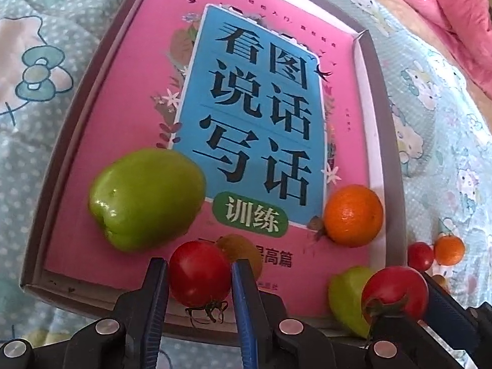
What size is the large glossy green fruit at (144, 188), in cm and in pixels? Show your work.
Physical size ≈ 4.1 cm
Edges: (124, 155), (174, 239)
Size in pixels = √((174 − 124)² + (239 − 155)²) = 98 px
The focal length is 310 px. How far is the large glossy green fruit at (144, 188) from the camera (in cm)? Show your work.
Depth = focal length × physical size / size in pixels = 310 × 4.1 / 98 = 13.0 cm
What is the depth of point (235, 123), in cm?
19.3
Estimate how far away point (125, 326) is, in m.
0.080
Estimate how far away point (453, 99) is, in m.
0.437
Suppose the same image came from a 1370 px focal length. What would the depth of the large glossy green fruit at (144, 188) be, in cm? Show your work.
Depth = focal length × physical size / size in pixels = 1370 × 4.1 / 98 = 57.3 cm
